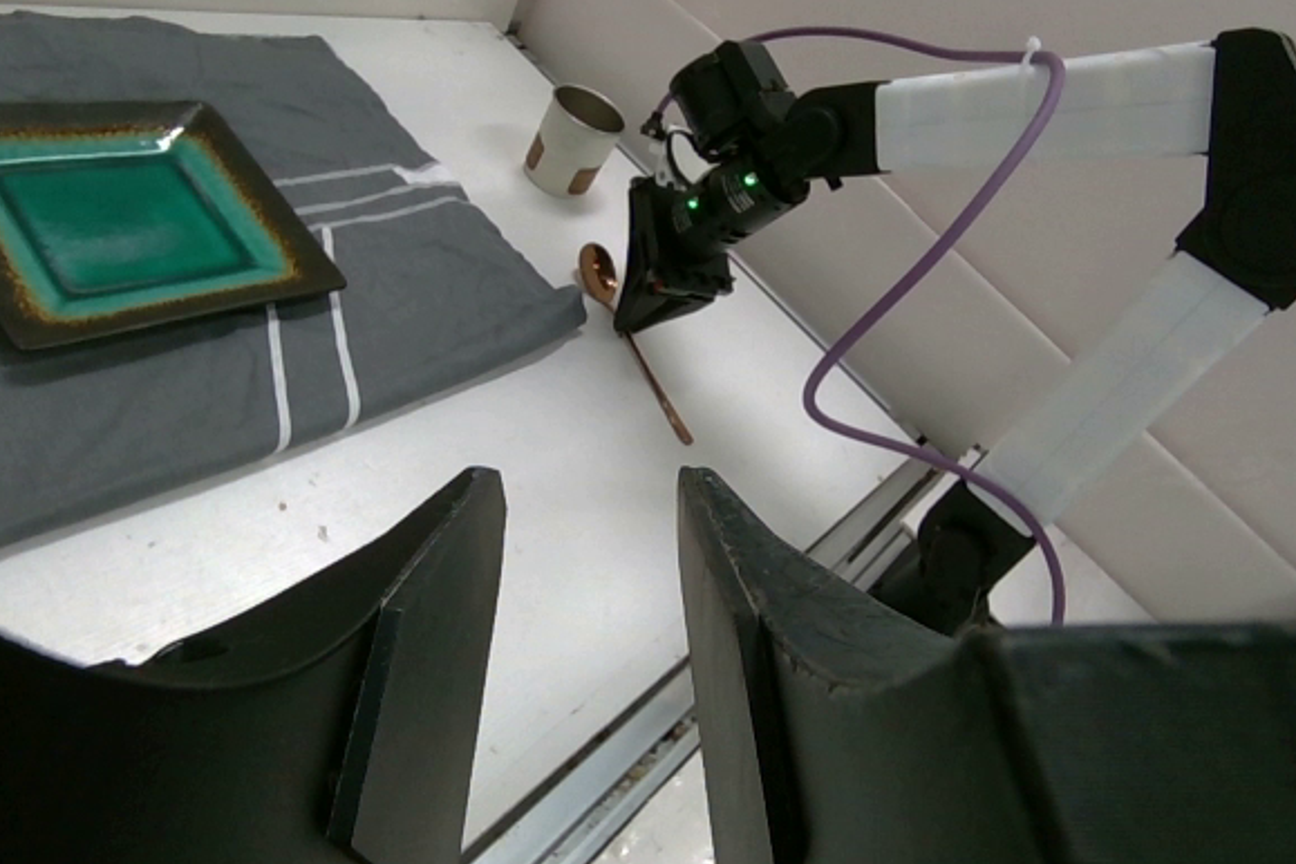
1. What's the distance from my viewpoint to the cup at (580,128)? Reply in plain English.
Along the camera's viewing axis, the cup at (580,128) is 79.7 centimetres out.
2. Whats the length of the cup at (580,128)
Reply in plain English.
The actual length of the cup at (580,128) is close to 10.6 centimetres.
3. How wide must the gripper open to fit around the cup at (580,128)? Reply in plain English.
The cup at (580,128) is approximately 6.6 centimetres in width.
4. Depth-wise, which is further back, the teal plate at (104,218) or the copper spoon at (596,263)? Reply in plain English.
In terms of distance to the camera, between the teal plate at (104,218) and the copper spoon at (596,263) the larger belongs to the copper spoon.
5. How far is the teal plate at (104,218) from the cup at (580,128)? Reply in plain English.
Between the teal plate at (104,218) and the cup at (580,128), the distance is 40.1 centimetres.
